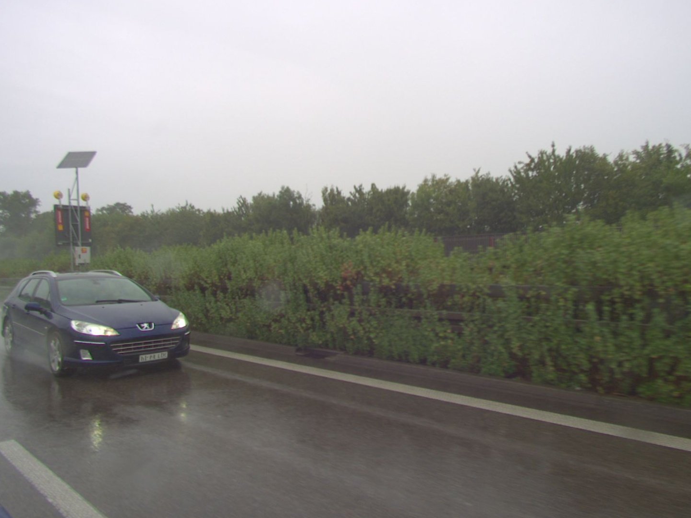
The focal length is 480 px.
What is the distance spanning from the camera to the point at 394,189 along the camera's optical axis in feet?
121

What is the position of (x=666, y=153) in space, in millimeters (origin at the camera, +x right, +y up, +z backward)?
(17953, 5713, -26218)

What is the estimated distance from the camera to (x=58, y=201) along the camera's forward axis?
68.0 feet

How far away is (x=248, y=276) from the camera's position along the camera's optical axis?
10.4 meters

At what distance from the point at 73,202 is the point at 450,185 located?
1005 inches

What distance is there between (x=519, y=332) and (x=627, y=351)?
1.29m

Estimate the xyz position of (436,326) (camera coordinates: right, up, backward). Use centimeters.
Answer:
(133, -95, -691)

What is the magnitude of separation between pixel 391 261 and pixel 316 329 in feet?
6.30

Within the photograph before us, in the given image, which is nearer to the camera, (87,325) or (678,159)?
(87,325)

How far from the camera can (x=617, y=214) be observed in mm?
26337

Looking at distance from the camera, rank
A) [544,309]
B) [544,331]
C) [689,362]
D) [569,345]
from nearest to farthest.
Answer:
1. [689,362]
2. [569,345]
3. [544,331]
4. [544,309]

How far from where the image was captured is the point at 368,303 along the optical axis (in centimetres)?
836

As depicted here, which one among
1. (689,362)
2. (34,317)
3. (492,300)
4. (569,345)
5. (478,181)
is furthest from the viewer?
(478,181)

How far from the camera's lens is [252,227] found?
48.3 metres

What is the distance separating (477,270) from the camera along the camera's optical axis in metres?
7.11

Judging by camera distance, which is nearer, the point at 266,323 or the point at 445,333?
the point at 445,333

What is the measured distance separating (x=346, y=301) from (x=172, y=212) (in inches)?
2586

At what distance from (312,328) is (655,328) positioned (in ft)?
17.6

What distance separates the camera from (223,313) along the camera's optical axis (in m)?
10.4

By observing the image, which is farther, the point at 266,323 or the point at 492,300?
the point at 266,323

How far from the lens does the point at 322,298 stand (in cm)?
901

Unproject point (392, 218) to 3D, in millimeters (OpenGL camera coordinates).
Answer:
(3660, 3053, -37200)

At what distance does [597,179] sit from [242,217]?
118 feet
